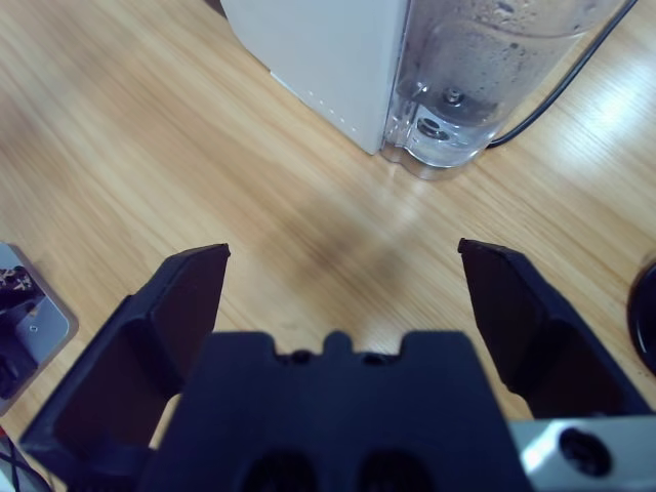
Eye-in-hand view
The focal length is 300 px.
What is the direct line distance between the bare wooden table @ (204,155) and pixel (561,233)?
310 mm.
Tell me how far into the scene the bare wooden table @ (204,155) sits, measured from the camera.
270 mm.
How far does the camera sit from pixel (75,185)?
271 mm.
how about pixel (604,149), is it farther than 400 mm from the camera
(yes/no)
No.
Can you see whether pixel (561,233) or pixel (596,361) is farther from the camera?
Pixel (561,233).
